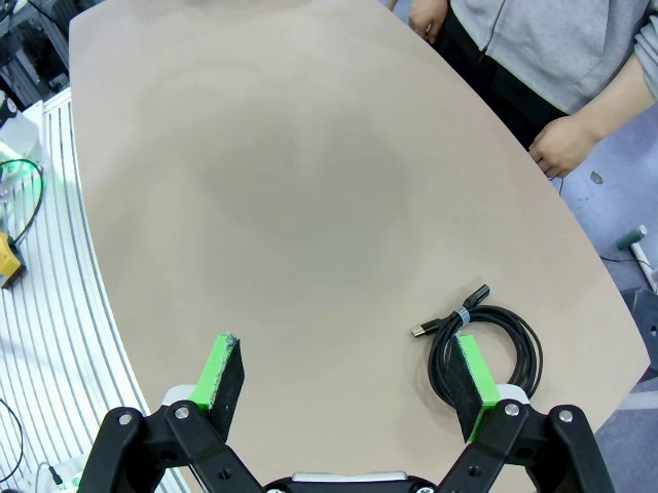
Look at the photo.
distance camera pixel column 520, row 114
[A] 14.2 cm
[B] 58.1 cm
[C] 117.5 cm
[D] 28.7 cm
B
How far does pixel column 608, row 282 lie from the point of view of this shot?
[A] 71.1 cm
[B] 41.7 cm
B
Please report the distance between the lens and pixel column 390, row 72.
[A] 52.2 cm
[B] 9.6 cm
[C] 29.7 cm
[D] 16.9 cm
A
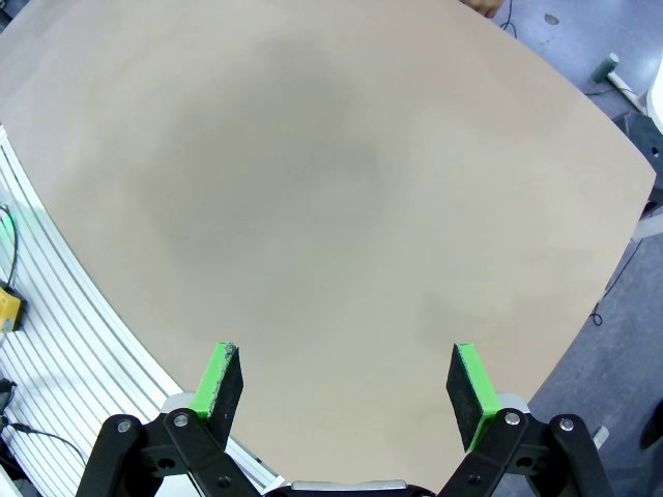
distance camera pixel column 166, row 171
[A] 70.7 cm
[B] 40.1 cm
[C] 22.7 cm
B
How far does pixel column 592, row 51 lie from the point of view of this shot?
[A] 236.8 cm
[B] 132.2 cm
[C] 759.5 cm
[D] 424.1 cm
B
Please report the distance between the lens and pixel column 639, row 299.
[A] 226.7 cm
[B] 116.4 cm
B
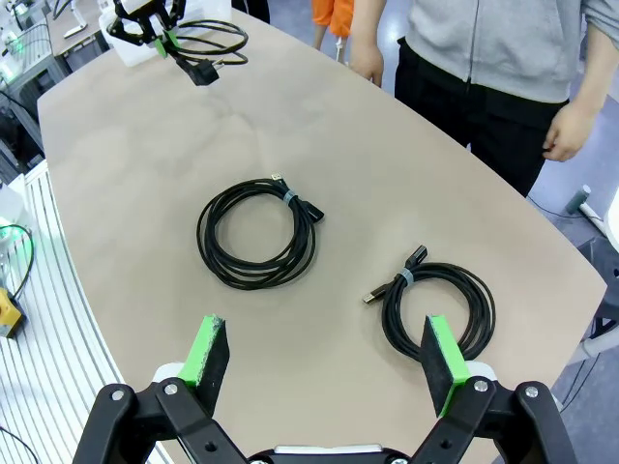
distance camera pixel column 389, row 410
[A] 20.2 cm
[B] 34.2 cm
[C] 98.6 cm
[D] 58.1 cm
B
How far does pixel column 192, row 405 lie from the point of view of this shot?
[A] 4.4 cm
[B] 8.1 cm
B
Please report the distance between the lens and pixel column 76, row 313.
[A] 106.3 cm
[B] 55.7 cm
[C] 15.3 cm
[D] 29.1 cm
B
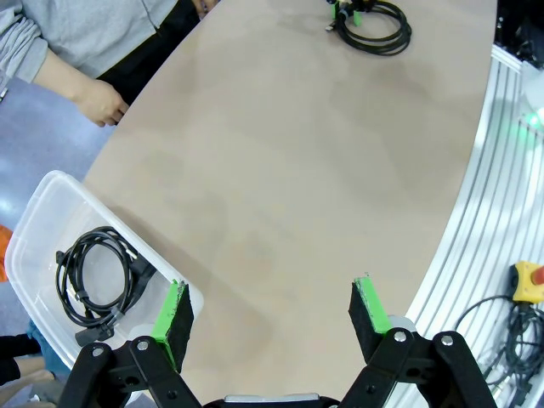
distance camera pixel column 266, row 102
[A] 50.4 cm
[B] 26.9 cm
[C] 14.4 cm
A
How far does pixel column 483, row 343 lie from the point of view of this shot?
[A] 100.1 cm
[B] 48.4 cm
[C] 206.8 cm
B
Please report the distance between the lens and pixel column 179, row 262.
[A] 45.6 cm
[B] 85.0 cm
A
